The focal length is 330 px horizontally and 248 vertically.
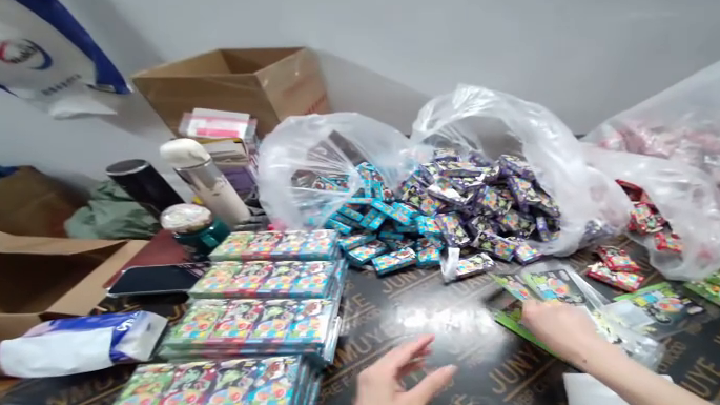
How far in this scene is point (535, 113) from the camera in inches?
22.98

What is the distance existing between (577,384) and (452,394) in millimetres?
171

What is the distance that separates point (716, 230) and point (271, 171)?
2.455ft

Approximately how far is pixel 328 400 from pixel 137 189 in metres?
0.583

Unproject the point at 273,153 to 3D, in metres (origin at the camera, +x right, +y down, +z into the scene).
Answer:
(-0.135, -0.101, 0.616)

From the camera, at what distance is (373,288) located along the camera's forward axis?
0.576 m

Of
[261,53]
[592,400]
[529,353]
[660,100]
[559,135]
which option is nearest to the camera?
[592,400]

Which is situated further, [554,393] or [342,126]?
[342,126]

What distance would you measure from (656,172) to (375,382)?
1.979 ft

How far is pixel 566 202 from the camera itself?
0.554 meters

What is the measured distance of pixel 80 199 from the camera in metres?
1.715

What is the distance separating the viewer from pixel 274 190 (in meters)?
0.643

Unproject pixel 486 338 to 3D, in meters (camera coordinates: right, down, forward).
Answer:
(0.192, 0.274, 0.442)

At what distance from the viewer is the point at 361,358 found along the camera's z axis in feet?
1.466

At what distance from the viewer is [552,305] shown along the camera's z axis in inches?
13.81

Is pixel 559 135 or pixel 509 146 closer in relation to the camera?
pixel 559 135

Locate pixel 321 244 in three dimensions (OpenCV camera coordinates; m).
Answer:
(-0.060, 0.093, 0.556)

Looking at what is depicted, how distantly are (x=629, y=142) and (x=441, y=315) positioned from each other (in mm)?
675

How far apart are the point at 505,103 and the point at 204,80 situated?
61.1cm

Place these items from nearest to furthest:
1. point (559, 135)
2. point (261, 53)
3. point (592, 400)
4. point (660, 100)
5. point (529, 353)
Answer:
point (592, 400) < point (529, 353) < point (559, 135) < point (660, 100) < point (261, 53)

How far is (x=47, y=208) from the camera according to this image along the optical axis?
1.593 metres

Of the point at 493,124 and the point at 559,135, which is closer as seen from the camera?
the point at 559,135

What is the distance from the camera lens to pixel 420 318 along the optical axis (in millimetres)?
490
